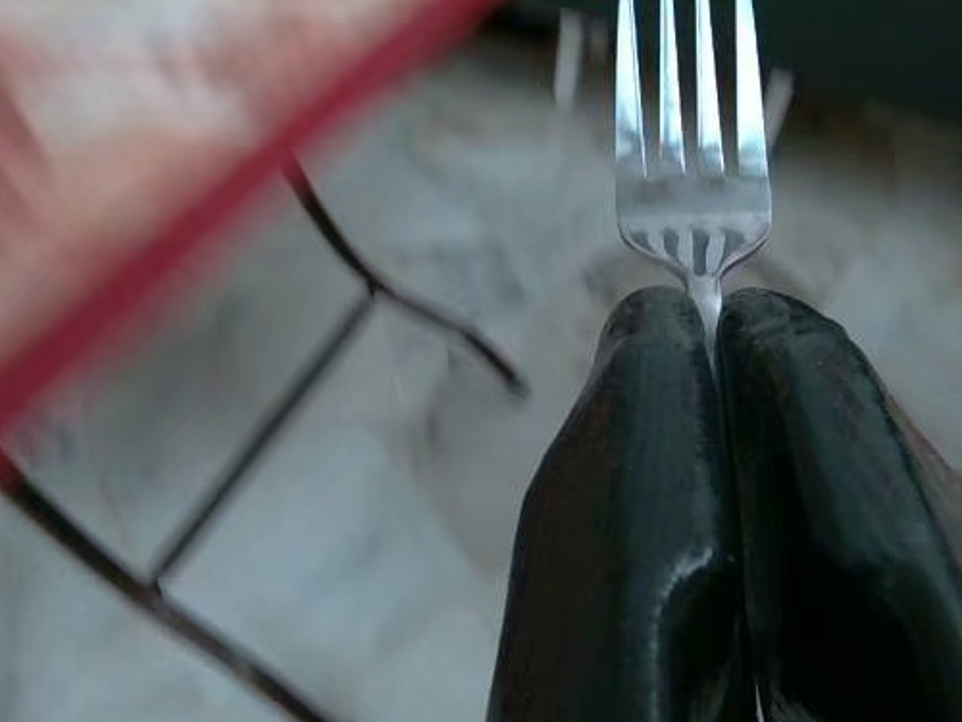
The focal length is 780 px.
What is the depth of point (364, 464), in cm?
91.2
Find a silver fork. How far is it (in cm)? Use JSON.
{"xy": [699, 216], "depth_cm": 11.4}
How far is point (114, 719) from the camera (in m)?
0.749
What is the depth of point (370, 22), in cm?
17.3
